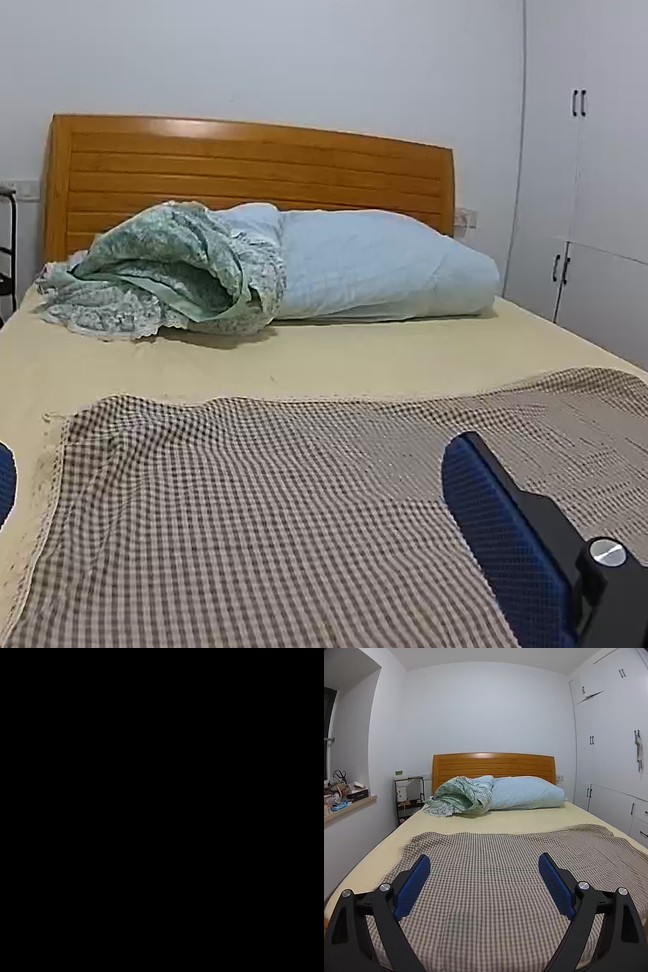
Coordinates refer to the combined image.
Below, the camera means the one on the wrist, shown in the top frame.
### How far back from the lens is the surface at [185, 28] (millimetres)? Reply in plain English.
The surface at [185, 28] lies at roughly 1812 mm from the camera.

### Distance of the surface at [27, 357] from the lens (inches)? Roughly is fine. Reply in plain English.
From the viewpoint of this photo, the surface at [27, 357] is 39 in away.

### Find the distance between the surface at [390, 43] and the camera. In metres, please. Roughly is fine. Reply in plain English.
The surface at [390, 43] appears at a camera distance of 2.12 m.

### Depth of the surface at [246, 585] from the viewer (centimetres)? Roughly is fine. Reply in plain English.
In camera coordinates, the surface at [246, 585] has a depth of 51 cm.

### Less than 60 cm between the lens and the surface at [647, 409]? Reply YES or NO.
NO

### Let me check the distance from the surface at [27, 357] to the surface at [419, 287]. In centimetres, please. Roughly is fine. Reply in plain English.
The 3D distance between the surface at [27, 357] and the surface at [419, 287] comes to 111 cm.

